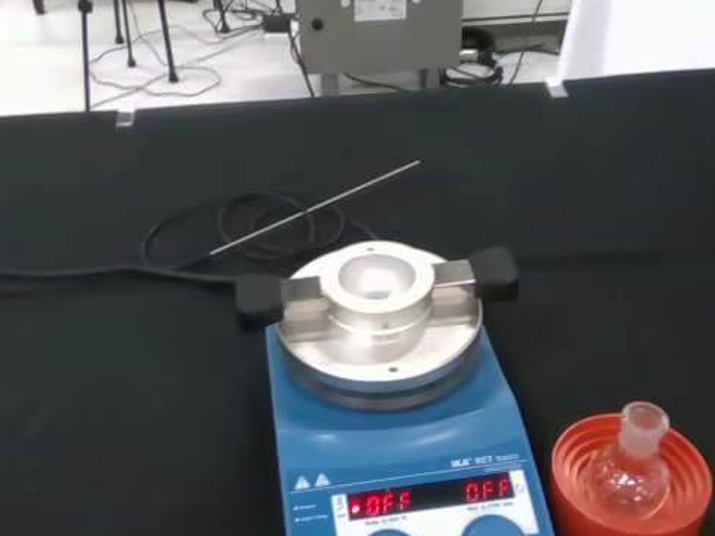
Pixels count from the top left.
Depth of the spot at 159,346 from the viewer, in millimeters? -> The distance from the camera to the spot at 159,346 is 730 millimeters.
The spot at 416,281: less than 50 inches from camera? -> Yes.
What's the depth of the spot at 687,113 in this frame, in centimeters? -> In camera coordinates, the spot at 687,113 has a depth of 101.3 centimeters.
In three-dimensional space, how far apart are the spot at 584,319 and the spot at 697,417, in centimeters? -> Measured in 3D, the distance from the spot at 584,319 to the spot at 697,417 is 12.3 centimeters.
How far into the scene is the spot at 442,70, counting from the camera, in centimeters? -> The range from the camera to the spot at 442,70 is 247.7 centimeters.
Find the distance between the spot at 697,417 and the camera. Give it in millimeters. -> The z-distance from the camera to the spot at 697,417 is 660 millimeters.
